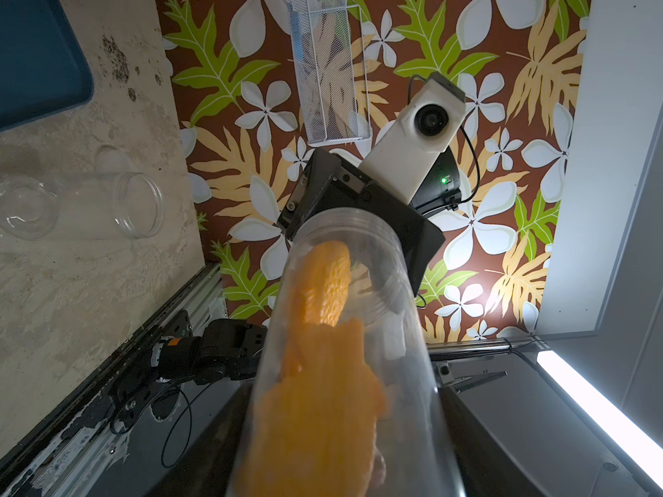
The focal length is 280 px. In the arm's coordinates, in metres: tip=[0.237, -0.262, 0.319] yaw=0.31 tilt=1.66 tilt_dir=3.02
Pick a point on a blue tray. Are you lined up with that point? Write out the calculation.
Blue tray: pixel (39, 83)
Where the gripper would land if lowered vertically: left of the image
Error right in the image ≈ -0.323 m, after correcting for the viewing angle (in raw pixels, the point is right of the landing spot)
Error up in the image ≈ 0.025 m
Image right, in the arm's axes = (cos(yaw), sin(yaw)) = (cos(0.31), sin(0.31)) = (0.952, 0.305)
Image up, in the arm's axes = (-sin(yaw), cos(yaw)) = (-0.305, 0.952)
Move = error right × image right + error up × image up = -0.323 × (0.952, 0.305) + 0.025 × (-0.305, 0.952) = (-0.315, -0.075) m
Target = tip + move = (0.237, -0.262) + (-0.315, -0.075) = (-0.078, -0.337) m
Length of the move = √((-0.315)² + (-0.075)²) = 0.324 m
Lined up (within 0.02 m)? 0.324 ≥ 0.02, so no
